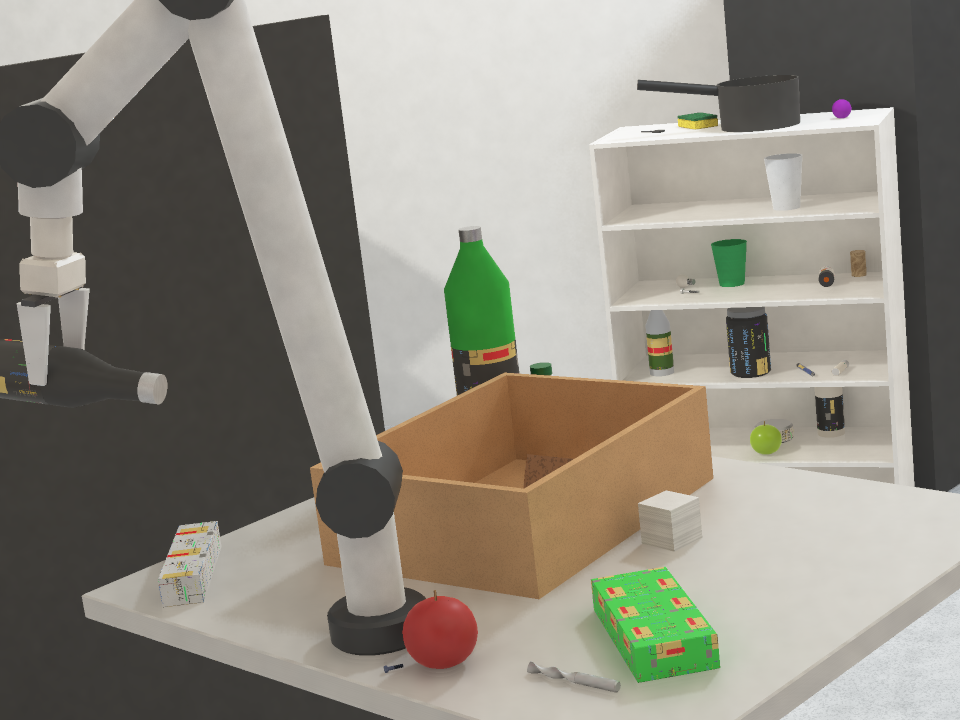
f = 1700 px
nearer the camera, the cube at pixel (670, 520) or the box at pixel (655, 624): box
viewer distance to the bottle at pixel (75, 379) (meters): 1.68
3D dist the cube at pixel (670, 520) to pixel (434, 320) (meters): 2.97
depth at pixel (518, 27) (meters): 4.51
